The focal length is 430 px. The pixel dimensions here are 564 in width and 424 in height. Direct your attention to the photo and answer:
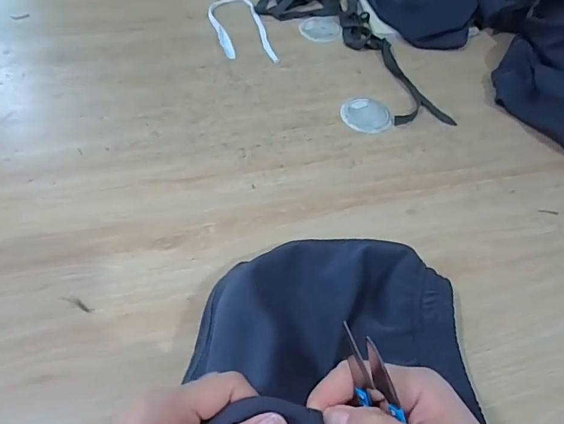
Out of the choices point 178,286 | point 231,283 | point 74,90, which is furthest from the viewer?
point 74,90

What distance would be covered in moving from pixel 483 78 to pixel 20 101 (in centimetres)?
64.0

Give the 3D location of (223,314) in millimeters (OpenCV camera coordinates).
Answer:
(-45, 79, 331)

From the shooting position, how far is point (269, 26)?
66.3cm

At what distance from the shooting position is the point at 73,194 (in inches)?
18.14

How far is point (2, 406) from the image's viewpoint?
0.336 metres

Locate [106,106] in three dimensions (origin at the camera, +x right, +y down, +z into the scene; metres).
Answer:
(-0.225, -0.134, 0.543)

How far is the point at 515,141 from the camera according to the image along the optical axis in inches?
22.02

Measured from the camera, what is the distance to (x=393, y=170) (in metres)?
0.520

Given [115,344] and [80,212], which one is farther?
[80,212]

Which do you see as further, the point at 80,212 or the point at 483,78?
the point at 483,78

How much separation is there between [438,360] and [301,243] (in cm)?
15.5

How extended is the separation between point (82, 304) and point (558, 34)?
0.722 meters

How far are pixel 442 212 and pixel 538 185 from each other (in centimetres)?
13.7

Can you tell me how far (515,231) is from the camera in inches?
18.96

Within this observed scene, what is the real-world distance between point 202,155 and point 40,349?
257 mm

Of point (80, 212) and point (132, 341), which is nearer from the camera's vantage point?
point (132, 341)

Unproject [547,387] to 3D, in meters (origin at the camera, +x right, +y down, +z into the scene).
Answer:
(0.232, 0.154, 0.380)

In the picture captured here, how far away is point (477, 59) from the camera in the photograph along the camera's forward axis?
0.662m

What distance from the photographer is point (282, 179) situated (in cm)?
49.3

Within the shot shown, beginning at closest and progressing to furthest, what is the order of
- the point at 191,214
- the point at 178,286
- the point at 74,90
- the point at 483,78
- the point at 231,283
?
the point at 231,283 < the point at 178,286 < the point at 191,214 < the point at 74,90 < the point at 483,78

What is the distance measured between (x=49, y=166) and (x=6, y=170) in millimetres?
45

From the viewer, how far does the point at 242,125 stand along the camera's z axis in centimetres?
54.1
